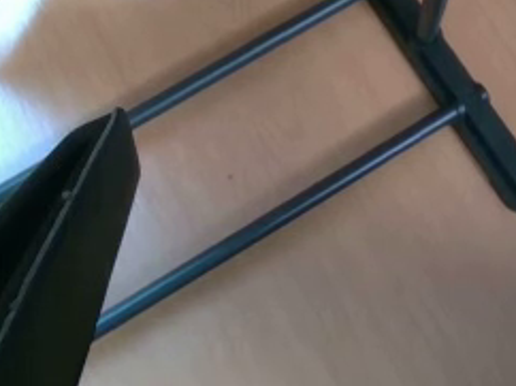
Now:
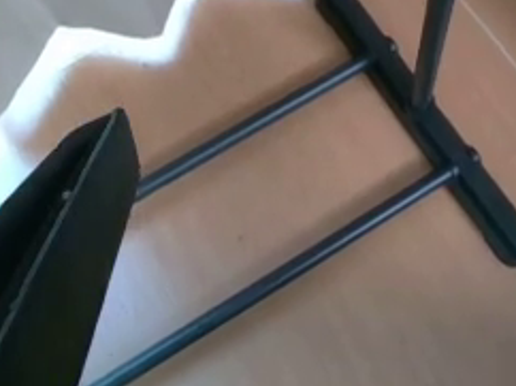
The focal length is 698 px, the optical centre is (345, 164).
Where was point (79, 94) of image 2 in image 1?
[56, 19]
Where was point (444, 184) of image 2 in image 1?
[449, 123]
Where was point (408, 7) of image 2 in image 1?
out of view
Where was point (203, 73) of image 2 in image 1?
out of view
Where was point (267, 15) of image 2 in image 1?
out of view
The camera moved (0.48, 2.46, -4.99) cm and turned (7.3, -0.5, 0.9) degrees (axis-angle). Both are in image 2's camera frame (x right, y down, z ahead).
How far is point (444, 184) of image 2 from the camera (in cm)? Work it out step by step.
Match in image 1: (449, 123)
Lens distortion: small
Without the rotation = (449, 123) rotated by (-7.3, 0.5, -0.9) degrees = (455, 210)
Parallax in y = 210 - 184 = 26 px
Pixels from centre = 210 - 164 = 46 px
Depth = (focal length × move down - pixels from centre × move ahead) / parallax = (698 × 2.46 - 46 × (-4.99)) / 26 = (1717.08 - (-229.54)) / 26 = 1946.62 / 26 = 74.9 cm
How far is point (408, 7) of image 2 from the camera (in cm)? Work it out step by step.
Match in image 1: out of view, so can't triangulate
Depth ≈ 85.8 cm
